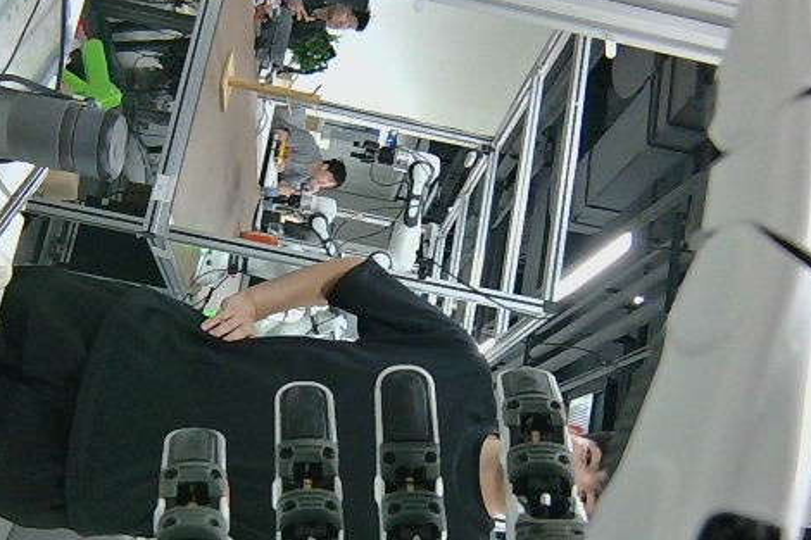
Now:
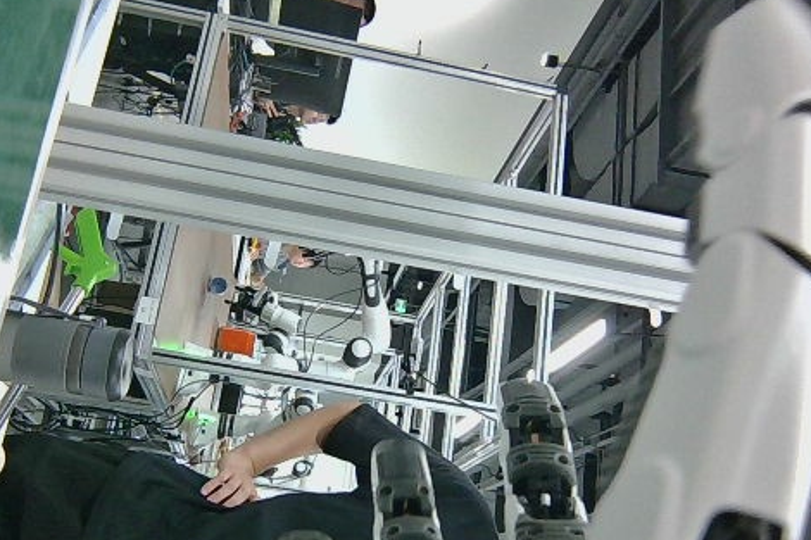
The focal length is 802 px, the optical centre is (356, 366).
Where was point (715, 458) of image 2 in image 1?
moved
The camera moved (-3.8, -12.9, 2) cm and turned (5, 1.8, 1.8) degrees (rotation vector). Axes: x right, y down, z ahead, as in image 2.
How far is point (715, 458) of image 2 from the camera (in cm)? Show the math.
Match in image 1: it moved, so can't triangulate
Estimated depth ≈ 9.6 cm
